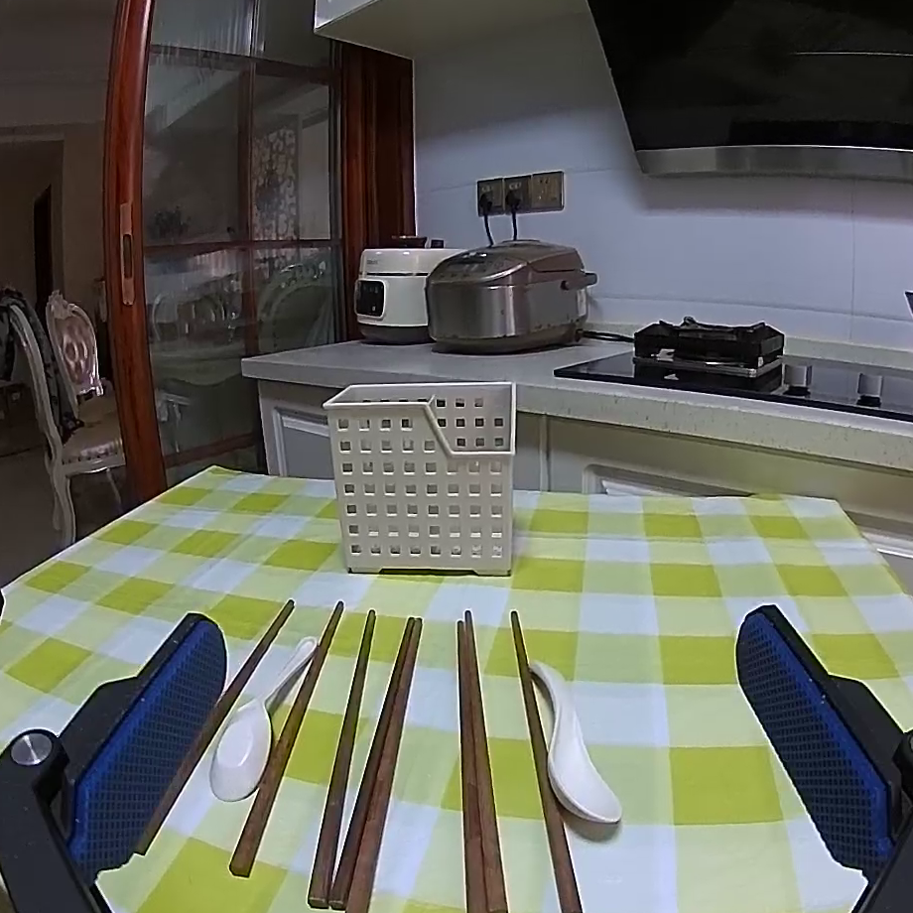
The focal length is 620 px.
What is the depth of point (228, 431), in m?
1.479
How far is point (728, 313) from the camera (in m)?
1.200
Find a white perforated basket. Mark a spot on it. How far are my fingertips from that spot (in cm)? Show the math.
Where the fingertips would meet: at (488, 616), depth ~ 12.9 cm
White perforated basket: at (424, 485), depth ~ 48.1 cm
Ahead = object depth - fingertip depth = 48.1 - 12.9 = 35.2 cm
Right of the fingertips ~ -4.7 cm
Down from the fingertips ~ -0.7 cm
Straight-line distance = sqrt(ahead**2 + right**2 + down**2) = sqrt(35.2**2 + (-4.7)**2 + (-0.7)**2) = 35.5 cm
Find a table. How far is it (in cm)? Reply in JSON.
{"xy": [688, 585], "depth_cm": 47.3}
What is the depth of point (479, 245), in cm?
155.9
